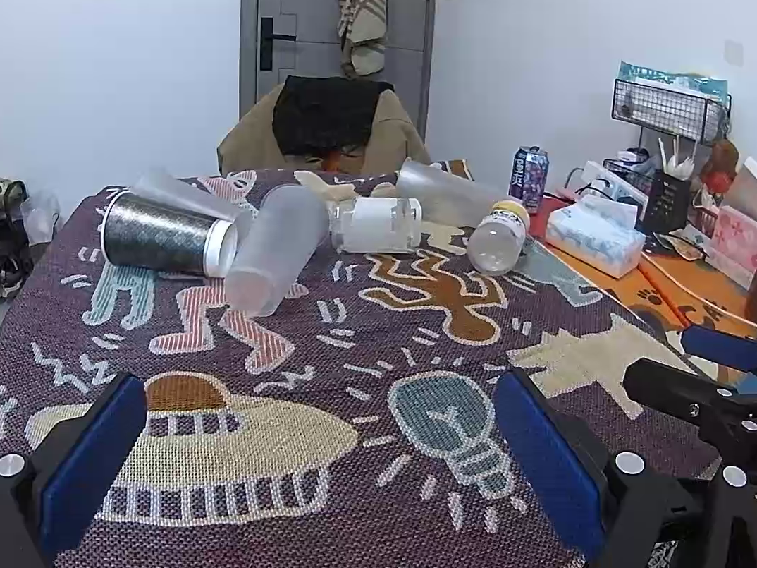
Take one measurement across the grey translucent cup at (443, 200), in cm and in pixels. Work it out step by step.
Real span ~ 7.7 cm
Endpoints: (435, 222), (453, 174)
Apparent span = sqrt((453 - 435)**2 + (222 - 174)**2) = 51 px
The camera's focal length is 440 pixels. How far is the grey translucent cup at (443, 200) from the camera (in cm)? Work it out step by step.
Depth = focal length * real span / apparent span = 440 * 7.7 / 51 = 66.4 cm
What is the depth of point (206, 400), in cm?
29.8
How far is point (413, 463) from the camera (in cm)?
25.6
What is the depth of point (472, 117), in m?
1.645
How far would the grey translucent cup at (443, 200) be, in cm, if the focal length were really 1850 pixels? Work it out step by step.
Depth = focal length * real span / apparent span = 1850 * 7.7 / 51 = 279.3 cm
